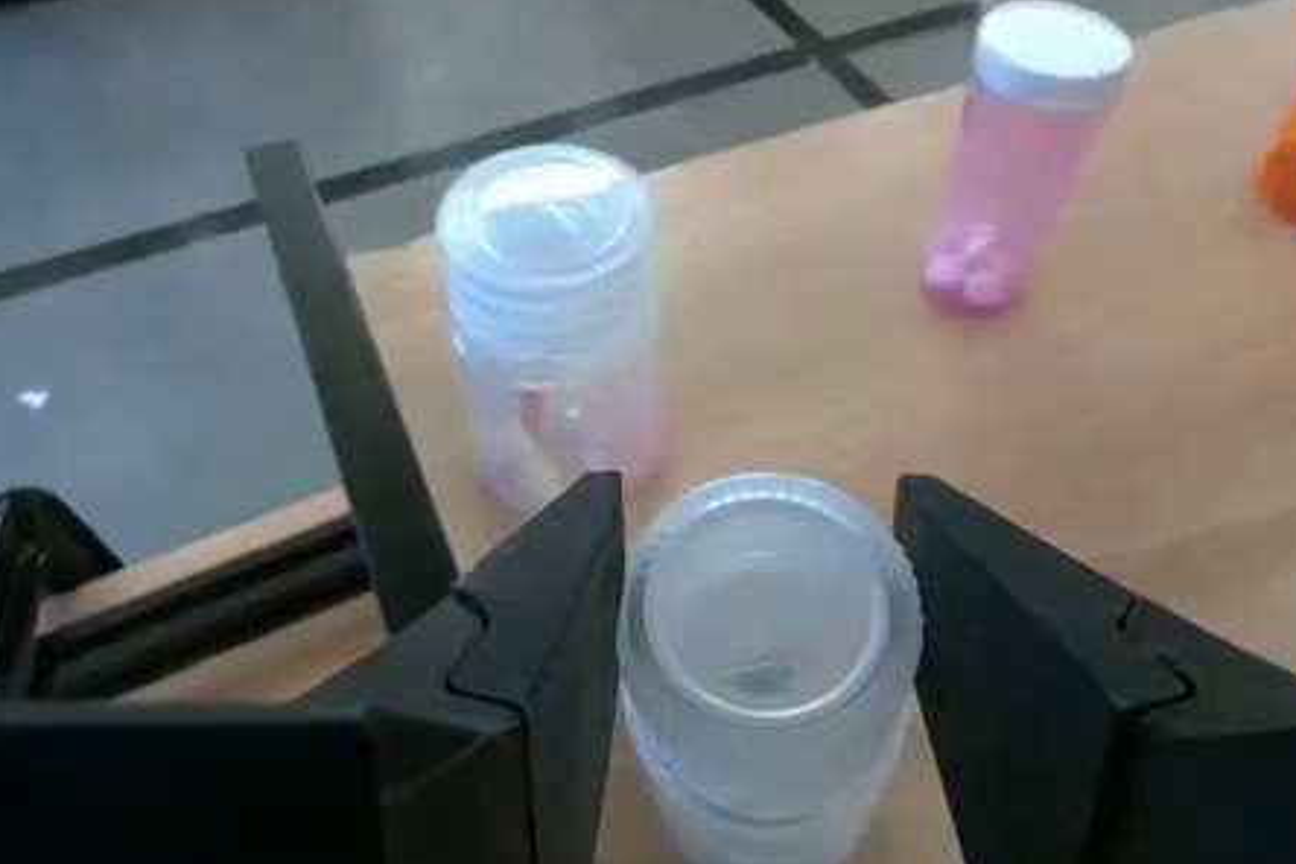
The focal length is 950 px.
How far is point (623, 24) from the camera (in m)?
2.072
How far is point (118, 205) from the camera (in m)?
1.662
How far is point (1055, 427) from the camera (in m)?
0.189
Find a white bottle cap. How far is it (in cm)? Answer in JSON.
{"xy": [1049, 45], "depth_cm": 16.7}
